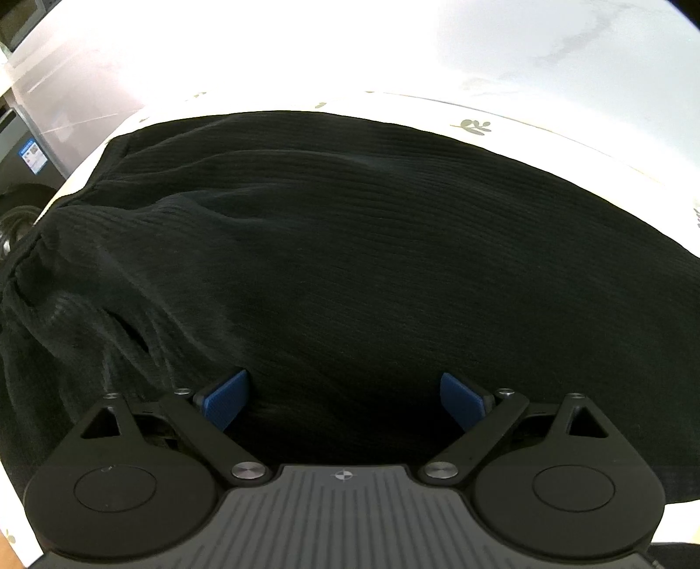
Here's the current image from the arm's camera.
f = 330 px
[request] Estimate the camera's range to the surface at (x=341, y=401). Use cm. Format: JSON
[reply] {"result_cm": 13}
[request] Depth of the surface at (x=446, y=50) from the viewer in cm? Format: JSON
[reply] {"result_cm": 22}
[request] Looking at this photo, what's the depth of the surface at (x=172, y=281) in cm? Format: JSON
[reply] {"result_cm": 16}
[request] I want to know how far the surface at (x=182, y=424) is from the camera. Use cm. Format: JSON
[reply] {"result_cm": 7}
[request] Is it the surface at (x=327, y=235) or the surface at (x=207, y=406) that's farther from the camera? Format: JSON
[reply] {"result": "surface at (x=327, y=235)"}
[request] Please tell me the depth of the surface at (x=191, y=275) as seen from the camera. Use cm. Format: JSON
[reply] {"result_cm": 16}
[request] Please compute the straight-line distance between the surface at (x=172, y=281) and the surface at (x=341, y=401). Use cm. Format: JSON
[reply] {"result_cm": 11}
